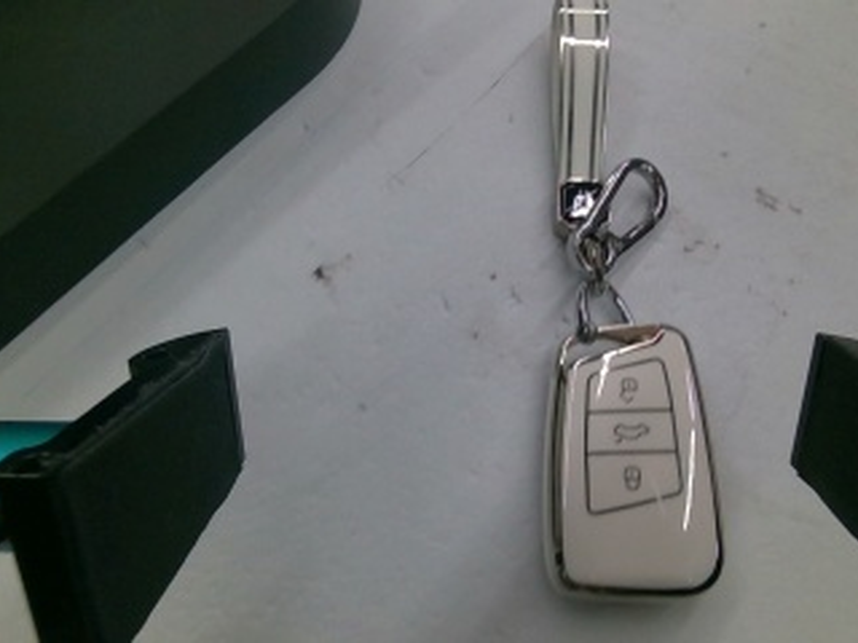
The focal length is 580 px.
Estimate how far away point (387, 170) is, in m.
0.194
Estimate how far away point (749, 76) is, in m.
0.214
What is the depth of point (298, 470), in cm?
15.4
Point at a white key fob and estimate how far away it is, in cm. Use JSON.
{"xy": [634, 545], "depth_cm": 13.3}
